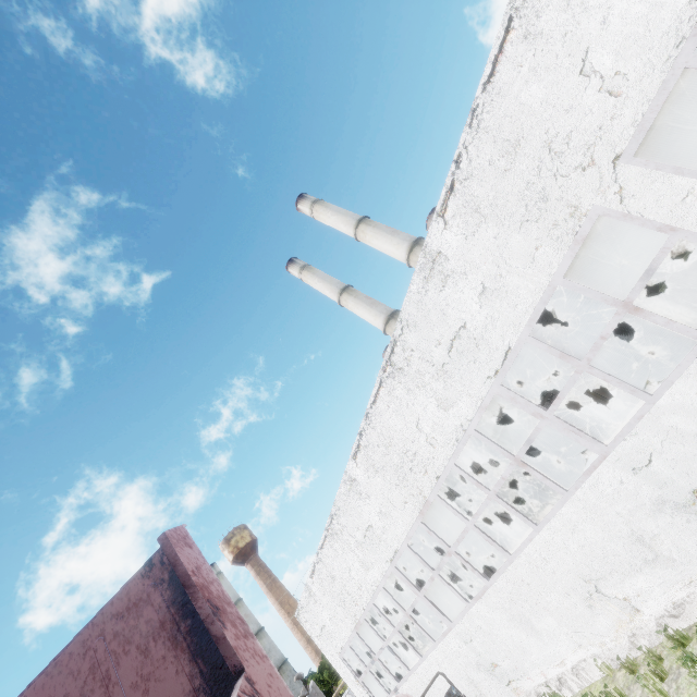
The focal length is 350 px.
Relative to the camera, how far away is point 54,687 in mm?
2371

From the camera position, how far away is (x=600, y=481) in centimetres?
704

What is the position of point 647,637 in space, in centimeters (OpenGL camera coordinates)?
(620, -600, -723)

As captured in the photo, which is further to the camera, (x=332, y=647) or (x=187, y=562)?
(x=332, y=647)

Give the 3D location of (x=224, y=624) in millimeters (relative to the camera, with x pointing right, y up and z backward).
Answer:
(-756, -1690, -2133)

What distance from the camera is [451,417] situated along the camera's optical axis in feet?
29.2

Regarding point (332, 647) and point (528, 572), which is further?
point (332, 647)

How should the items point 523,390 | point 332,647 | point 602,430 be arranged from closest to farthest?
point 602,430 → point 332,647 → point 523,390

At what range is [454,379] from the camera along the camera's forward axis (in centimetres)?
855

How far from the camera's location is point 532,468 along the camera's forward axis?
7918 mm

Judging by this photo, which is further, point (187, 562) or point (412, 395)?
point (412, 395)

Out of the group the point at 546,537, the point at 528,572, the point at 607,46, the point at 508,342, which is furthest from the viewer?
the point at 528,572

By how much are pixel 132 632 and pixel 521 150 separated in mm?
8382

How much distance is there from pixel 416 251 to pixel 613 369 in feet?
61.8

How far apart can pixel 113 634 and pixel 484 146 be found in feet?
28.1

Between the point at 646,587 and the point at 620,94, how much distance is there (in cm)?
907

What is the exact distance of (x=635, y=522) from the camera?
682 centimetres

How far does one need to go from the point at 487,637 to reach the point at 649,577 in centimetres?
526

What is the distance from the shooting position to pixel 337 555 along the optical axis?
13945 mm

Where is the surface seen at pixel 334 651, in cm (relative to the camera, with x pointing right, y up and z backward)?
(-63, -1405, -1614)

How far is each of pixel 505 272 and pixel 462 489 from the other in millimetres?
24595

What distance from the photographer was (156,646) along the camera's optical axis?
237 centimetres

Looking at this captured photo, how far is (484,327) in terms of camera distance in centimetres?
775
